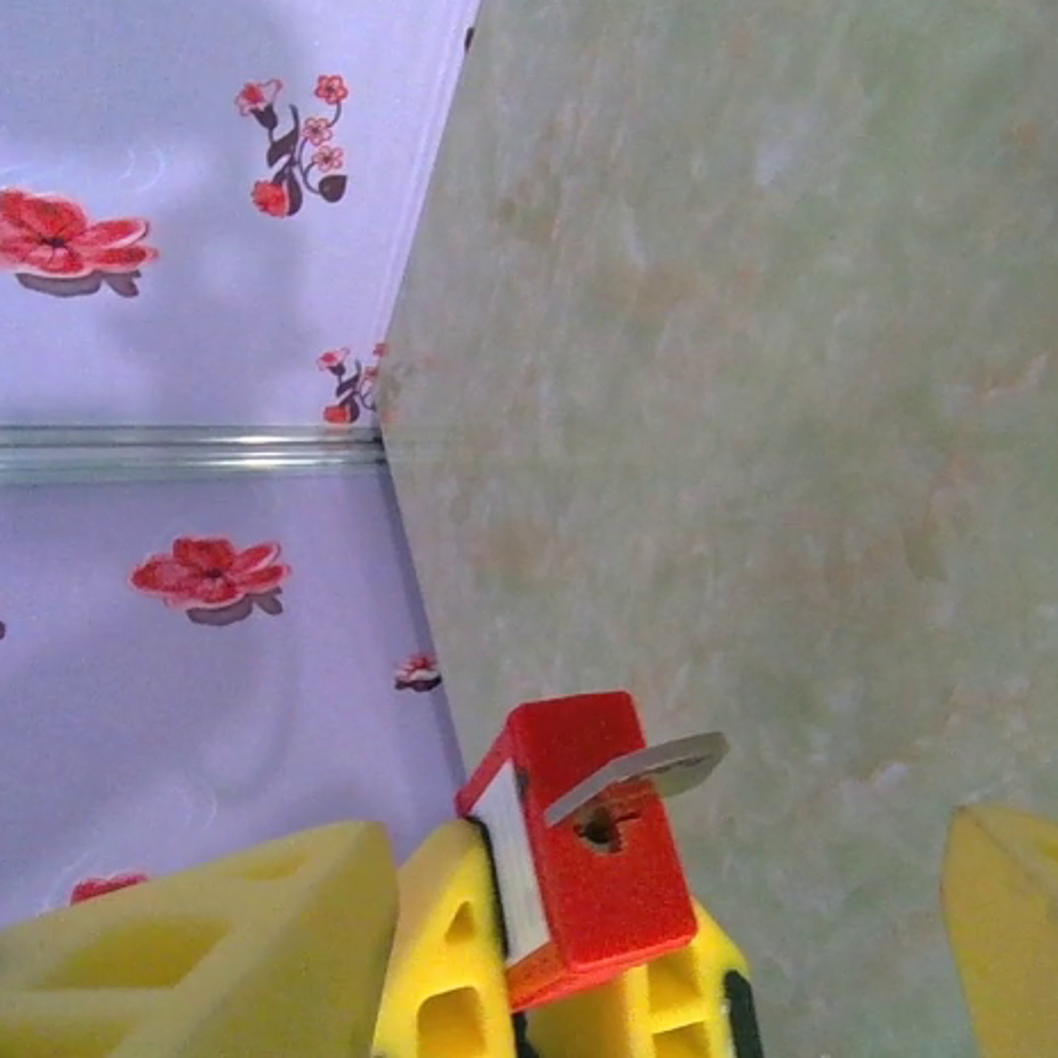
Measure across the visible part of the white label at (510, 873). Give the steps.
Actual size ≈ 2.7 cm
Edge pixels: (491, 783), (528, 954)
Size in the image = √((528 - 491)² + (954 - 783)²) = 175 px
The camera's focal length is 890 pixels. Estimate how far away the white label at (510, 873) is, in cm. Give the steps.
Distance = focal length · actual size / size in the image = 890 · 2.7 / 175 = 13.7 cm
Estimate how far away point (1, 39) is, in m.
0.48
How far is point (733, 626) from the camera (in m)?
0.36
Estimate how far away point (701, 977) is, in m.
0.15
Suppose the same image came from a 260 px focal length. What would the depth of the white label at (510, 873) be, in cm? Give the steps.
Distance = focal length · actual size / size in the image = 260 · 2.7 / 175 = 4.0 cm
